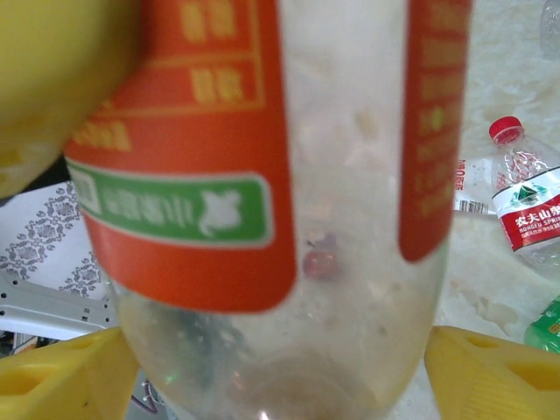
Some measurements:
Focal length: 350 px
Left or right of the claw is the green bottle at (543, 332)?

right

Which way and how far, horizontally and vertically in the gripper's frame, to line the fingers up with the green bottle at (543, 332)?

230 mm right, 151 mm down

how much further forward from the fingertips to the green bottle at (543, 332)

approximately 153 mm

